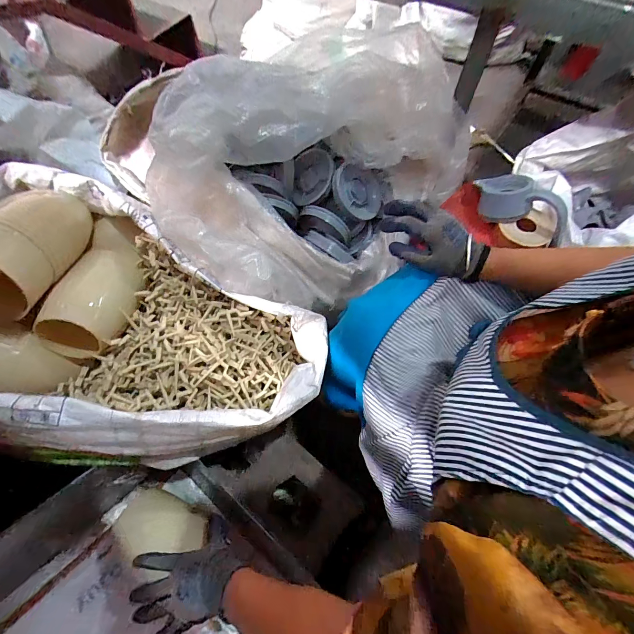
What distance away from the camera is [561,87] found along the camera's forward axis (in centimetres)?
153.1

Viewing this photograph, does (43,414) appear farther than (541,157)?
No

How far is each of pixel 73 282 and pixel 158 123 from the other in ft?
1.098

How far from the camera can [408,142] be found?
2.157 feet

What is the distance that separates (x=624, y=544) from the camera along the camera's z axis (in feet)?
0.426

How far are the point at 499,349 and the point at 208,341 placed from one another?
0.459 m

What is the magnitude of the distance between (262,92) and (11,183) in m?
0.523

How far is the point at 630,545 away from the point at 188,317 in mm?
618

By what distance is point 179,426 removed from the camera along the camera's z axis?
1.477 feet

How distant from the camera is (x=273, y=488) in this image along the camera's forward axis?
65.0 cm

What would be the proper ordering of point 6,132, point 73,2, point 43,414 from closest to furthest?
point 43,414
point 6,132
point 73,2

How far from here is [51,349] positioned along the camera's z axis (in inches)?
21.61

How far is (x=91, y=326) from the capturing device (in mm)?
622

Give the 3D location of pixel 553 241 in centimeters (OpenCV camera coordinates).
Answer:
(45.6, -14.5, 61.7)

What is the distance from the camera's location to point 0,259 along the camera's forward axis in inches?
17.48

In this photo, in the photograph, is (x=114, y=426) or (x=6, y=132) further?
(x=6, y=132)

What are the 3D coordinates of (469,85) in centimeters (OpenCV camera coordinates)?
(30.3, -46.0, 64.4)

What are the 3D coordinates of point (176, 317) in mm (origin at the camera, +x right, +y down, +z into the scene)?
(-280, 2, 619)

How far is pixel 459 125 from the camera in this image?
0.652m

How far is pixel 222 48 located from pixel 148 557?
235.8 cm

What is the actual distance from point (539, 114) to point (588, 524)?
1.402 metres

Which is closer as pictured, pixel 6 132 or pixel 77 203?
pixel 77 203

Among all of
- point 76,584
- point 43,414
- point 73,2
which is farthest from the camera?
point 73,2
